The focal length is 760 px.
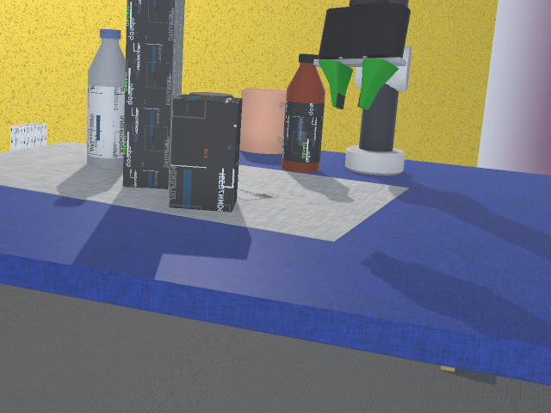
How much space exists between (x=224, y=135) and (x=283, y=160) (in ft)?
1.115

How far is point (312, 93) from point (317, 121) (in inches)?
1.78

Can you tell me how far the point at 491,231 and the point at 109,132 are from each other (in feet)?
1.807

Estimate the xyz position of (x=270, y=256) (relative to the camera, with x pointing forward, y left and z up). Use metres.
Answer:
(0.725, 0.005, -0.048)

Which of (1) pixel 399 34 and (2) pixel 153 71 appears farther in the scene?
(2) pixel 153 71

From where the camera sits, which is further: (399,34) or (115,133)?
(115,133)

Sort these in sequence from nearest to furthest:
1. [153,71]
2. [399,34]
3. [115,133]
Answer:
[399,34], [153,71], [115,133]

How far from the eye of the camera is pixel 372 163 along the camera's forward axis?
1.201m

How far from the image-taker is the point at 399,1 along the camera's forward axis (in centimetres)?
117.8

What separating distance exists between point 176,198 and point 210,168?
54 millimetres

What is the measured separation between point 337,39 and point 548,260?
347mm

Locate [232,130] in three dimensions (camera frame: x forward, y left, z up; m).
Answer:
(0.868, 0.049, 0.087)

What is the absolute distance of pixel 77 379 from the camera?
222.1 cm

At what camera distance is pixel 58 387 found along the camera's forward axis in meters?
2.166

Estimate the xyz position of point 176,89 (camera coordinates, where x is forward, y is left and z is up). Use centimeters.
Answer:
(103.5, 13.6, 16.1)

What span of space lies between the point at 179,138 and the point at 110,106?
0.850 ft

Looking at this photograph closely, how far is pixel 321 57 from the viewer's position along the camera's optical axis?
0.912 meters

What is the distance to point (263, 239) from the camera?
30.86 inches

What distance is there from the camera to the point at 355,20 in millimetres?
888

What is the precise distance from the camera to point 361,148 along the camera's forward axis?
123.1cm

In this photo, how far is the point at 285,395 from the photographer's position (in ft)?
7.277

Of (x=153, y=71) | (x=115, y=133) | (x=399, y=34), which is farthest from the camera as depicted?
(x=115, y=133)
